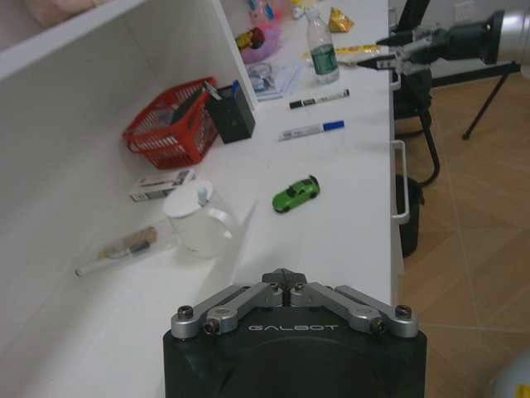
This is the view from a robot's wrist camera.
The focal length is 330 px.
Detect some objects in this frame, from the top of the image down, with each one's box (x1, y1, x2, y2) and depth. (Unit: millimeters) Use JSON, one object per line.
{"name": "black chair", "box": [393, 0, 440, 187], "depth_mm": 1218}
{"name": "plastic water bottle", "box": [306, 7, 340, 84], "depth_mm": 768}
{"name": "yellow snack bag", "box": [328, 7, 354, 32], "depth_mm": 1089}
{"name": "red plastic basket", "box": [123, 77, 218, 169], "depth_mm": 702}
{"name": "black pen holder", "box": [206, 83, 255, 143], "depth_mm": 732}
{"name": "black marker", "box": [289, 89, 349, 109], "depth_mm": 759}
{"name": "blue marker", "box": [278, 120, 344, 141], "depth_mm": 678}
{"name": "small white box", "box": [129, 169, 197, 201], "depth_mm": 695}
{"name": "green toy car", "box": [272, 175, 320, 213], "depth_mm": 527}
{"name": "black trash bin", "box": [396, 175, 425, 258], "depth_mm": 1153}
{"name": "white mug", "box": [164, 179, 239, 259], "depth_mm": 473}

